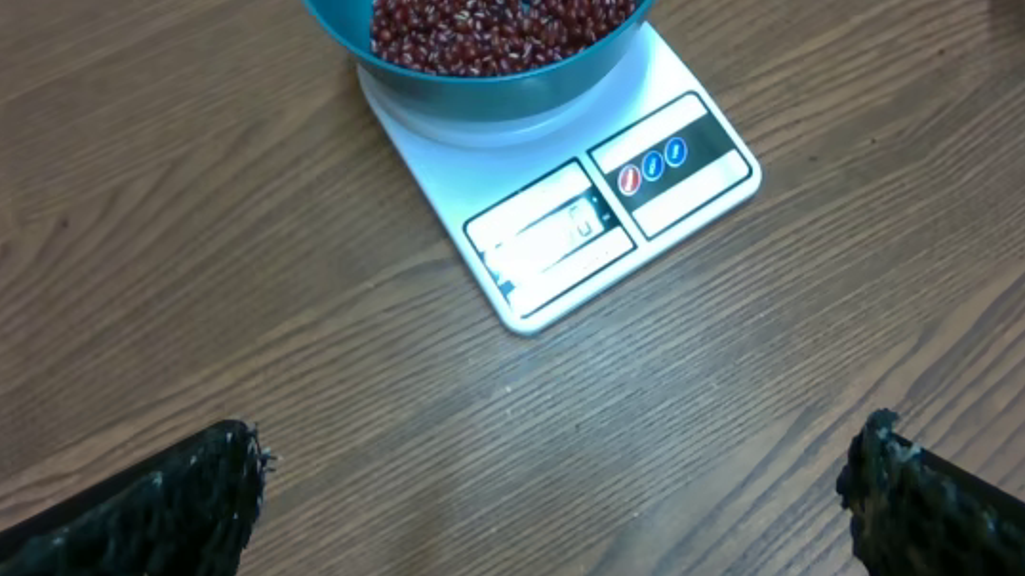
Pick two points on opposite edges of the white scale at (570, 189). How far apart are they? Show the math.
True size ≈ 15.1 cm
Edges: (435, 209), (678, 59)
Size in the image = sqrt((678 - 435)^2 + (209 - 59)^2) = 286 px
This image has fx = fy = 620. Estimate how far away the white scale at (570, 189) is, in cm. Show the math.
Distance = focal length * true size / size in the image = 620 * 15.1 / 286 = 32.7 cm
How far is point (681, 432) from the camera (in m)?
0.288
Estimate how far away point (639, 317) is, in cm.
30.6
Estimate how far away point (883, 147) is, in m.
0.336
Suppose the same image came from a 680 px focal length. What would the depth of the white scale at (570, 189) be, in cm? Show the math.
Distance = focal length * true size / size in the image = 680 * 15.1 / 286 = 35.9 cm
